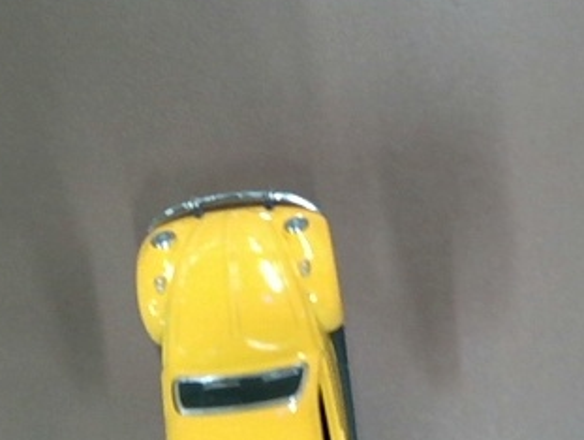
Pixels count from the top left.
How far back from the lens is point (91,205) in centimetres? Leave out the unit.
18.6
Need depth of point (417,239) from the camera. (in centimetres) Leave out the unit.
18.2
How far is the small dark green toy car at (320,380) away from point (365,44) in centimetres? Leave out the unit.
No small dark green toy car in this image
